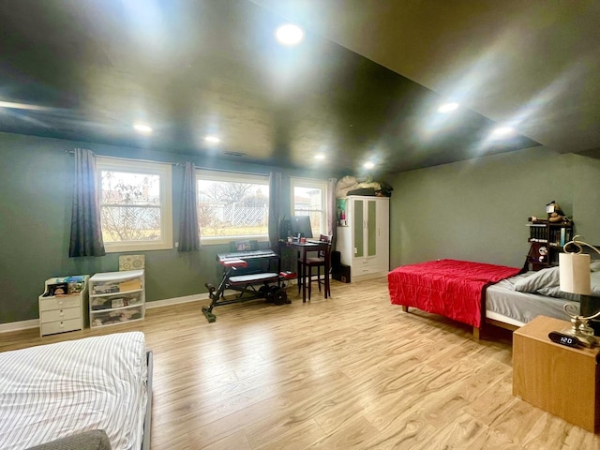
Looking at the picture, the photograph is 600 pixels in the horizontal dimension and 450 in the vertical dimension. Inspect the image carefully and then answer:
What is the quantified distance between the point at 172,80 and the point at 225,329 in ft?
8.72

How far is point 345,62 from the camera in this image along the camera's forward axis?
5.33 feet

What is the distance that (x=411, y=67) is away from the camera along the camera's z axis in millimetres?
1338

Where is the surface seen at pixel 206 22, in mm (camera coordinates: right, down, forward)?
(-499, -1081, 1295)

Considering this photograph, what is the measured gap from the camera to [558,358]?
1.68m

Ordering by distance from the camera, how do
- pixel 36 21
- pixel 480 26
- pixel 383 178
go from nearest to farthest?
pixel 480 26, pixel 36 21, pixel 383 178

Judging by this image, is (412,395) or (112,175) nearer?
(412,395)

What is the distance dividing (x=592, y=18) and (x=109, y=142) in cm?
456

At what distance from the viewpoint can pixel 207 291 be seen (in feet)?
13.7

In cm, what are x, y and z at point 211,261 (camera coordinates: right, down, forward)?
(-154, 63, 421)

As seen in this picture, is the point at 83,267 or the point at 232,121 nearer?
the point at 232,121

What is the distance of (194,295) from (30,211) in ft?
7.76

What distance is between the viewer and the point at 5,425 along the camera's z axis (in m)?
0.89

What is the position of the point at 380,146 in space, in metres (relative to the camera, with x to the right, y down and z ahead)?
(1.20, -1.17, 3.62)

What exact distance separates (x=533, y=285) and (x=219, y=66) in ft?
11.1

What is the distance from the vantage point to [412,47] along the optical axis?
3.84 ft

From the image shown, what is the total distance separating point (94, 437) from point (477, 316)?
3.19 metres

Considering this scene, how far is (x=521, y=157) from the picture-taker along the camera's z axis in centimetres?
379

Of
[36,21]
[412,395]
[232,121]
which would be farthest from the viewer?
[232,121]

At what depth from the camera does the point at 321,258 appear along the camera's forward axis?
4.88 m

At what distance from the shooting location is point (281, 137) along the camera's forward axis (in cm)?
317

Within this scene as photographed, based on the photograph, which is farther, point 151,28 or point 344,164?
point 344,164

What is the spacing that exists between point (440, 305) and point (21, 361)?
3.64 metres
